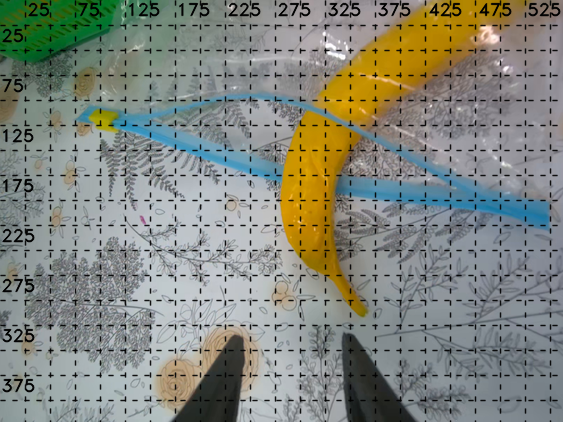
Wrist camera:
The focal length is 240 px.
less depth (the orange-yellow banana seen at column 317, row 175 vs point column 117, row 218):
The orange-yellow banana seen at column 317, row 175
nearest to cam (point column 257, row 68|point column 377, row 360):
Point column 377, row 360
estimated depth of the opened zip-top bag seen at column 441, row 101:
14.0 centimetres
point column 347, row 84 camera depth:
14.0 centimetres
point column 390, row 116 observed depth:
14.6 centimetres
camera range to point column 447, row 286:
12.6 centimetres
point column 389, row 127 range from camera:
14.5 centimetres
